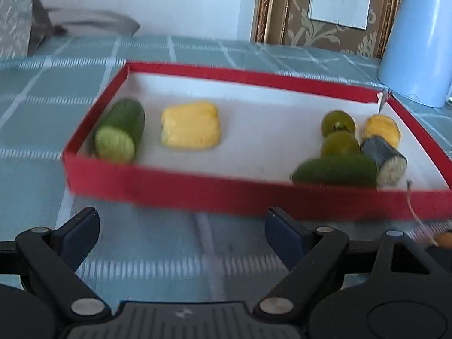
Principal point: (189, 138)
Can you work out the 3D position of the yellow fruit chunk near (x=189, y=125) relative to the camera? Please use x right, y down, z forward and give the numbers in centimetres.
Answer: (0.6, -0.8, 25.3)
Taking the camera as the origin, where is the blue kettle? Express it as x, y, z in centimetres along x right, y down, z forward.
Answer: (40.1, -11.7, 42.1)
